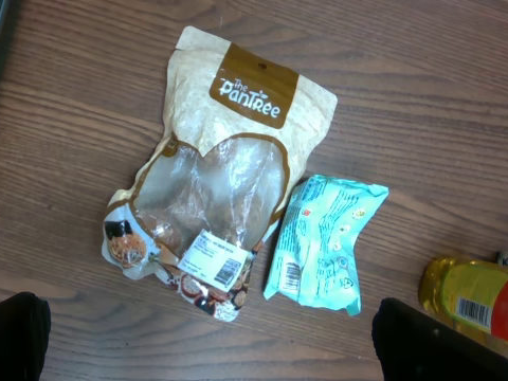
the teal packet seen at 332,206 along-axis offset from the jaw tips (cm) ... 18.2
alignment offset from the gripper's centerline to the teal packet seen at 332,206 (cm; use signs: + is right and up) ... (+10.4, -6.6)
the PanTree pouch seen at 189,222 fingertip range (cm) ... 18.2
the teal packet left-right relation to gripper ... right
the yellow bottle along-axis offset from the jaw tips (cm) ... 13.3
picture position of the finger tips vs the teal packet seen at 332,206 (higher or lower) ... lower
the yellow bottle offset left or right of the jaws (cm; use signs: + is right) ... +21.7
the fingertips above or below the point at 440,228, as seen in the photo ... below
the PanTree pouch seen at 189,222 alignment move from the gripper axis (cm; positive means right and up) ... (-1.4, -7.2)
